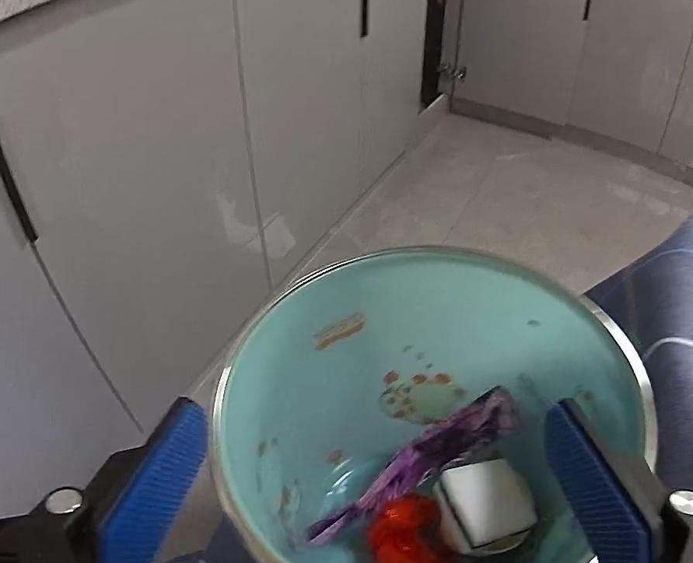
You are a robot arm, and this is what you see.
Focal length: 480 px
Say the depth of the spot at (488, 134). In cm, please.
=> 168.2 centimetres from the camera.
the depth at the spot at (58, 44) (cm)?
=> Its depth is about 38.1 centimetres.
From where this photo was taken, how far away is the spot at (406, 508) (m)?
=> Close to 0.322 metres.
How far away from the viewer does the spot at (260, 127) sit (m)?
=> 0.762 metres, roughly.
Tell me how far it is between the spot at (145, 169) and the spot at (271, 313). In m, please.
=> About 0.408 metres, straight-line.
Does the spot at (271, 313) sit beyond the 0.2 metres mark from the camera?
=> Yes.
